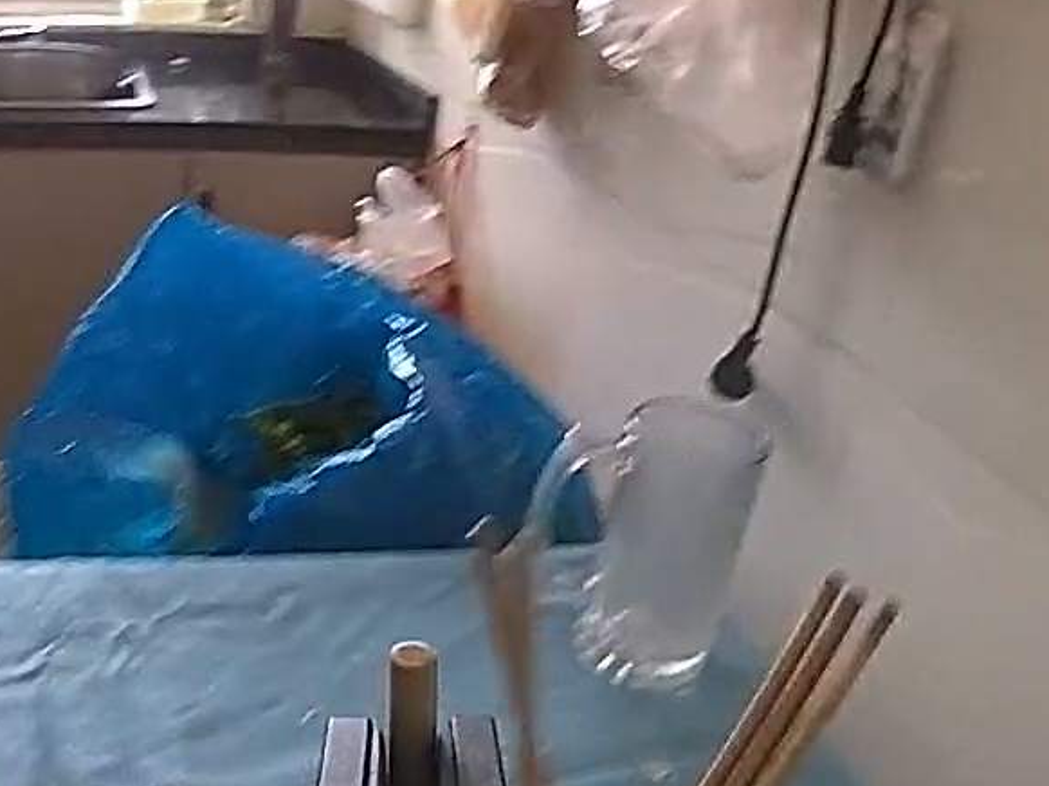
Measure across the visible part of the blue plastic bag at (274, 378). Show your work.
Physical size: about 38.7 cm
Edge pixels: (46, 382), (516, 375)
Apparent size = sqrt((516 - 46)^2 + (382 - 375)^2) = 470 px
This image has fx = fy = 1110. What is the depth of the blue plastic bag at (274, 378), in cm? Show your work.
Depth = focal length * physical size / apparent size = 1110 * 38.7 / 470 = 91.4 cm
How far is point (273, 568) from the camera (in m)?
0.68
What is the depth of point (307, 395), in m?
0.96
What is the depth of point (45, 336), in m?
1.52
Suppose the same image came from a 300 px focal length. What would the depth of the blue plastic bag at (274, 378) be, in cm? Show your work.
Depth = focal length * physical size / apparent size = 300 * 38.7 / 470 = 24.7 cm
